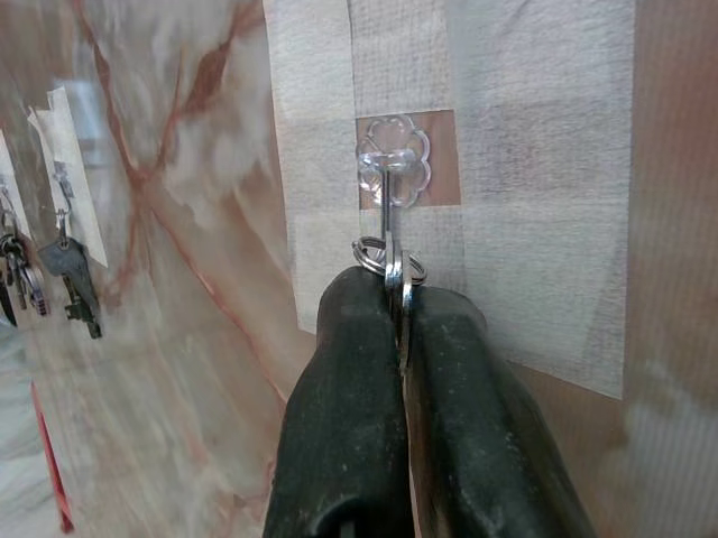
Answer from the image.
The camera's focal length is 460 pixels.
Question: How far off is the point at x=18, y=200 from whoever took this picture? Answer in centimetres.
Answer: It's 42.8 centimetres away.

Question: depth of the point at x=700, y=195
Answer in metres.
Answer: Its depth is about 0.074 metres.

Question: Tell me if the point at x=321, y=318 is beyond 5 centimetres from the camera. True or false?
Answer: True

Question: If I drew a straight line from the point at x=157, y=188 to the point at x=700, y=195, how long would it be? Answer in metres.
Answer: approx 0.208 metres

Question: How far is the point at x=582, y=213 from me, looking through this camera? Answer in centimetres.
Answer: Roughly 8.6 centimetres.

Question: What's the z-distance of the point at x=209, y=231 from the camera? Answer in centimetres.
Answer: 18.9 centimetres from the camera.

